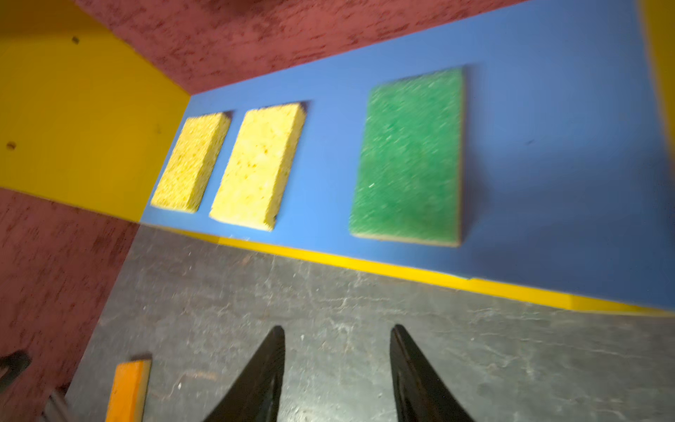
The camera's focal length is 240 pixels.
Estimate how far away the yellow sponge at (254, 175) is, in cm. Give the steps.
Actual span ~ 12.0 cm
Edges: (240, 225), (274, 106)
Apparent span = sqrt((274 - 240)**2 + (225 - 106)**2) = 124 px
Distance = focal length * actual span / apparent span = 240 * 12.0 / 124 = 23.2 cm
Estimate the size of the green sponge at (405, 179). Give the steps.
Actual span ~ 11.7 cm
Edges: (404, 241), (408, 79)
Apparent span = sqrt((408 - 404)**2 + (241 - 79)**2) = 162 px
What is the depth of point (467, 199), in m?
0.155
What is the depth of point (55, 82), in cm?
25.5
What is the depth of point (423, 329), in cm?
26.7
